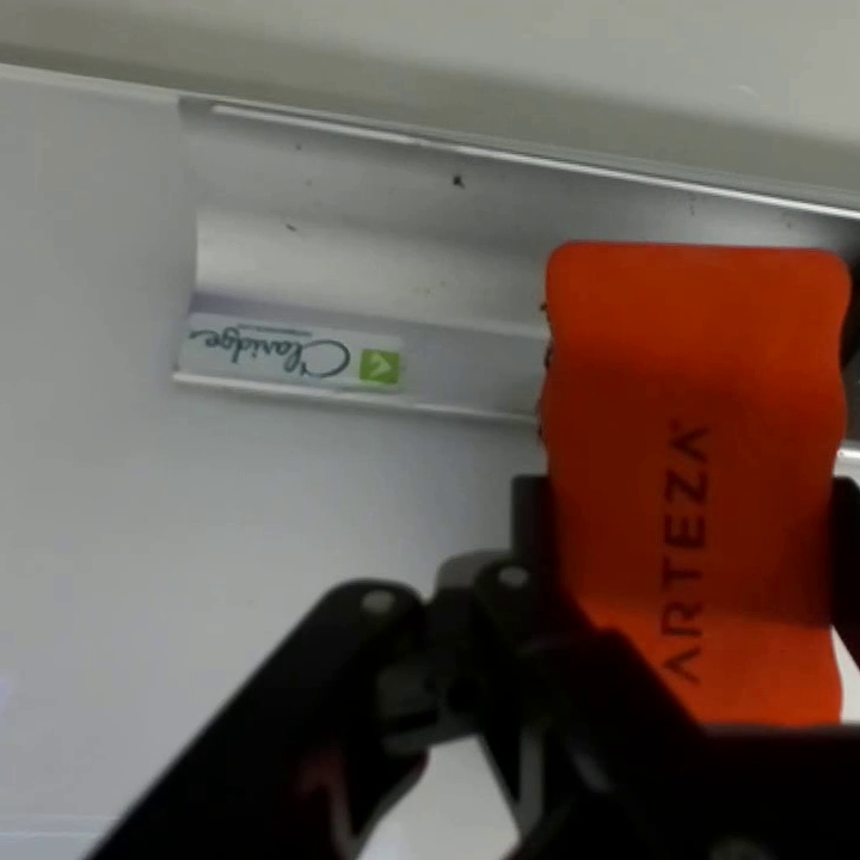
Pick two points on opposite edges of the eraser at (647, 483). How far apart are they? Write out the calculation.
Real span: about 5.0 cm
Endpoints: (549, 481), (830, 487)
Span in pixels = sqrt((830 - 549)^2 + (487 - 481)^2) = 281 px
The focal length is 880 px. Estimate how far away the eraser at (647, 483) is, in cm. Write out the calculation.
Depth = focal length * real span / span in pixels = 880 * 5.0 / 281 = 15.7 cm
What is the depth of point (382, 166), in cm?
18.6
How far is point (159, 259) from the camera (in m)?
0.205
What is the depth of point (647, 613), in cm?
15.6
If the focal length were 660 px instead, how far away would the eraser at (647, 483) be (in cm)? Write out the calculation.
Depth = focal length * real span / span in pixels = 660 * 5.0 / 281 = 11.7 cm
